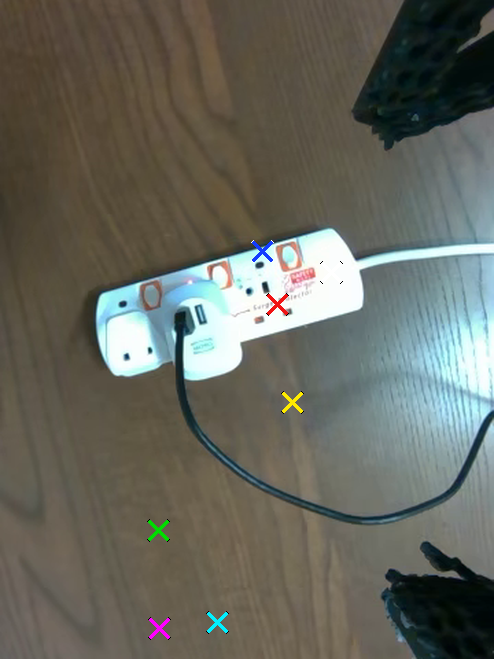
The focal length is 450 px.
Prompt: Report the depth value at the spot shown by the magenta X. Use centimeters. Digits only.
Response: 39.6

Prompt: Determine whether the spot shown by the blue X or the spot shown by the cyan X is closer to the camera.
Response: spot shown by the blue X

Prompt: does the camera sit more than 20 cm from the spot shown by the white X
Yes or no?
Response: Yes

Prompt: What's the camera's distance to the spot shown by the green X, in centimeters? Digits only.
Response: 38.7

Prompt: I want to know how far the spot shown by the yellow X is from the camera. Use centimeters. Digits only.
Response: 37.6

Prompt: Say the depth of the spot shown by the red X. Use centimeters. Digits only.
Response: 34.2

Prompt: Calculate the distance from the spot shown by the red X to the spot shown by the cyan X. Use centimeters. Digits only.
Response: 30.6

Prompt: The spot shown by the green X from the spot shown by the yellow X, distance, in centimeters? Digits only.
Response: 16.9

